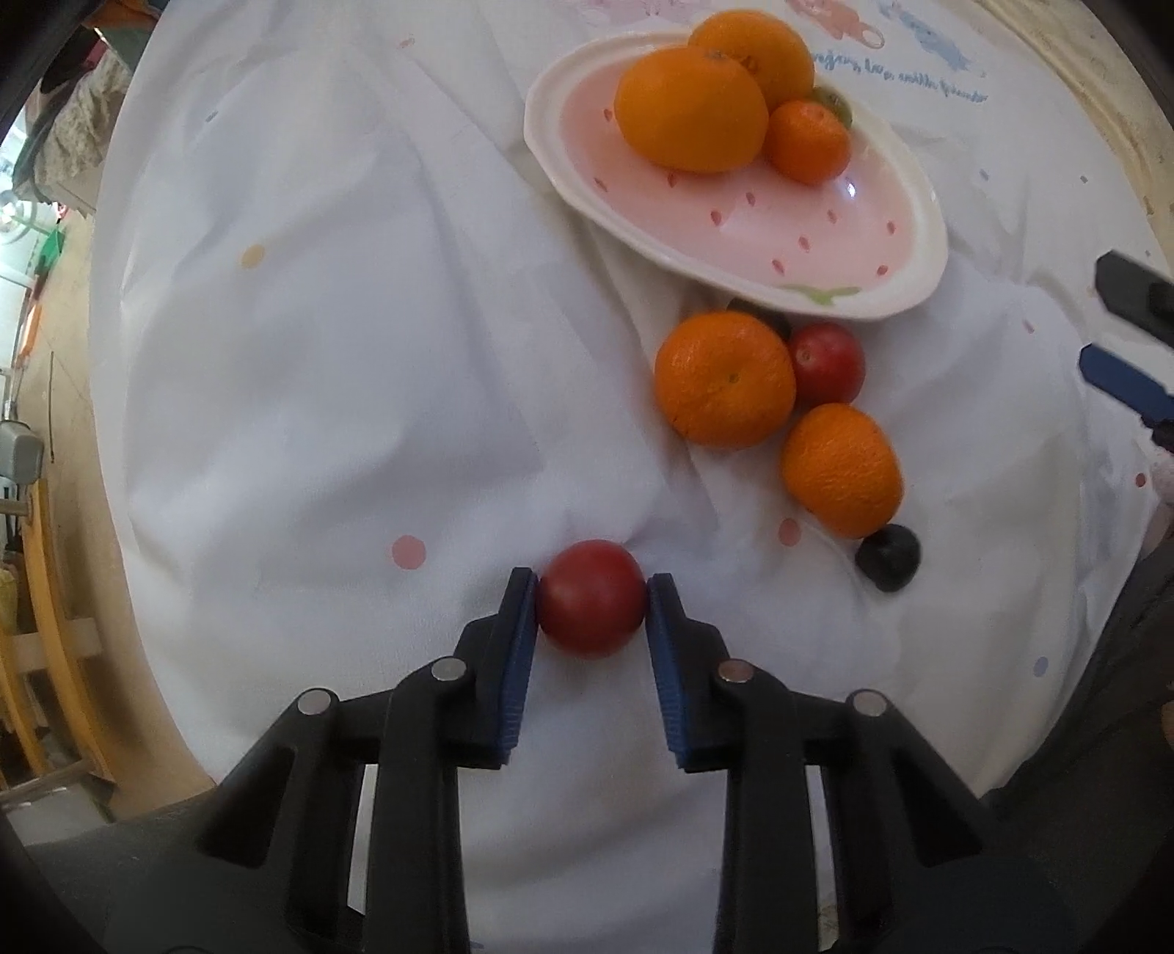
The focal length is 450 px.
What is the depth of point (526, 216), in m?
0.14
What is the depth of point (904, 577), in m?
0.13
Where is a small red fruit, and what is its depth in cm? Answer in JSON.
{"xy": [592, 596], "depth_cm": 10.7}
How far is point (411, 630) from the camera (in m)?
0.12
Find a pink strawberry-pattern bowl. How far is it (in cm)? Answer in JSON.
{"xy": [866, 213], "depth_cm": 16.4}
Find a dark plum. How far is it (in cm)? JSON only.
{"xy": [888, 557], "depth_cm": 12.6}
